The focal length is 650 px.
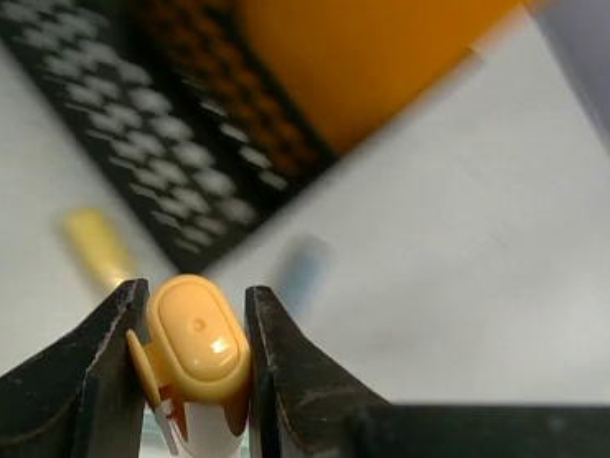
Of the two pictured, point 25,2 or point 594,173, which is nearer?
point 25,2

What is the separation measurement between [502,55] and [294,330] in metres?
0.597

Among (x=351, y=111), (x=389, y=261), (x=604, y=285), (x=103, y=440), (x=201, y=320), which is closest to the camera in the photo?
(x=103, y=440)

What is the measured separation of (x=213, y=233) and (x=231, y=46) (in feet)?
0.377

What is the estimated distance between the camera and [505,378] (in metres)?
0.508

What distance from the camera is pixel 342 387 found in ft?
0.288

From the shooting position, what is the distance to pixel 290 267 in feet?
1.472

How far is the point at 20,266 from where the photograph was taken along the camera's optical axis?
1.174 feet

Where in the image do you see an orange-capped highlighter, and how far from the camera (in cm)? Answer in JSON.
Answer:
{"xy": [198, 356], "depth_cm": 10.6}

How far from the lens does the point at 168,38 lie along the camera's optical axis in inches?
16.49

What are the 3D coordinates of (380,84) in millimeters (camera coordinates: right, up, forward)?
(44, 87, 398)

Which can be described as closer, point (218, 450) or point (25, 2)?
point (218, 450)

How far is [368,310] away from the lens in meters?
0.469

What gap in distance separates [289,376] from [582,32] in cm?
75.2

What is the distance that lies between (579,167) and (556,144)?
32 mm

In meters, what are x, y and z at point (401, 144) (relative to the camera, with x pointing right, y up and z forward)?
(0.077, 0.069, 0.542)

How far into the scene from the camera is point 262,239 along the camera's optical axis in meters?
0.445

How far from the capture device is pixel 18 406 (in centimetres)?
7.5
